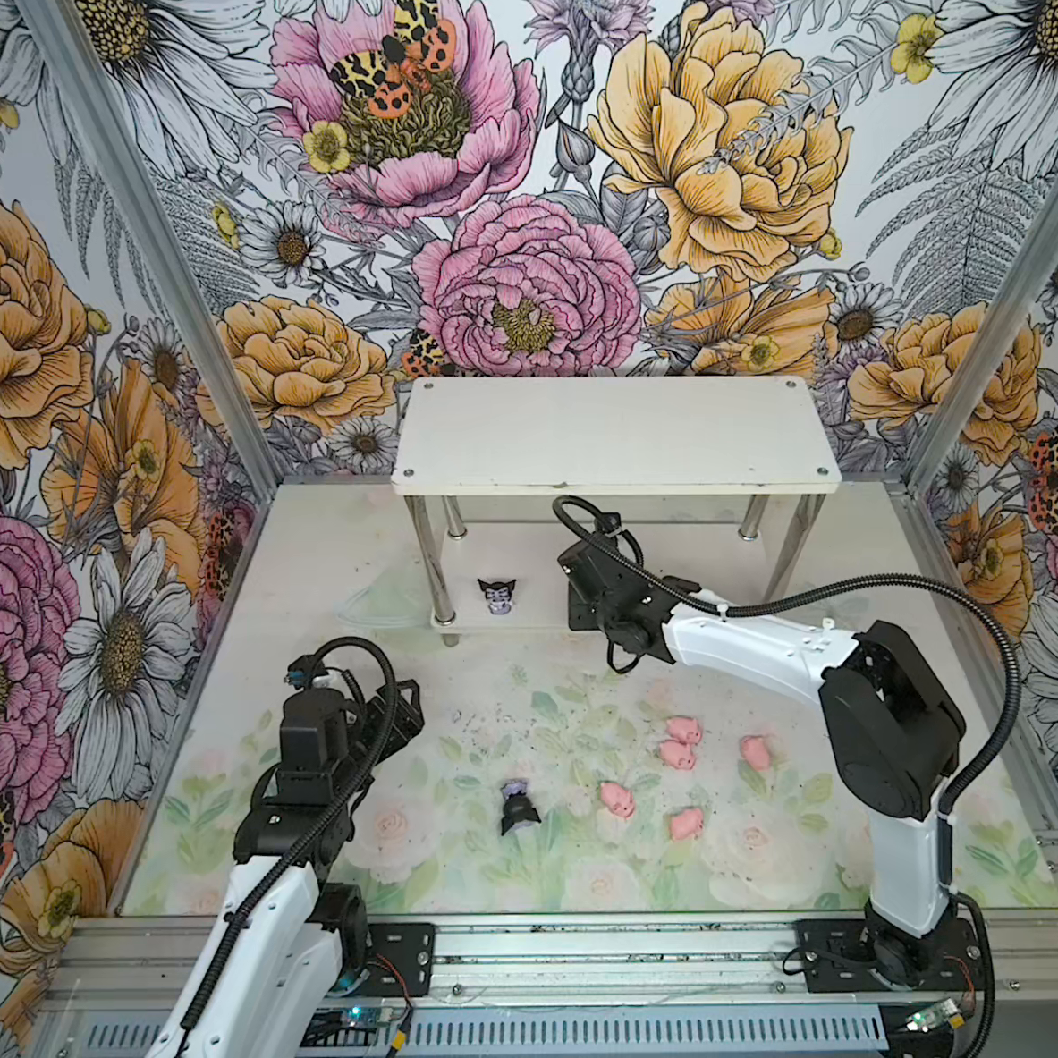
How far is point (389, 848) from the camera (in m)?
0.826
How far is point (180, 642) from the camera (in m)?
0.982
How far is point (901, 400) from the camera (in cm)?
115.4
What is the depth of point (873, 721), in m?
0.504
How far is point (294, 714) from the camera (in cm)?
63.3
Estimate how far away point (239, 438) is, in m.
1.148
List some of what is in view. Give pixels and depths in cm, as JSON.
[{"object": "purple black-eared figure toy", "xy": [499, 596], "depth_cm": 92.7}, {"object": "black purple figure toy", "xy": [517, 808], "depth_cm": 83.8}, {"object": "white two-tier shelf", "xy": [454, 441], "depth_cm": 79.6}, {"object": "aluminium base rail", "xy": [543, 957], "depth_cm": 76.7}]
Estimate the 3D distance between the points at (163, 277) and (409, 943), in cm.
90.1
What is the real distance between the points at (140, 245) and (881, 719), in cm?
101.5
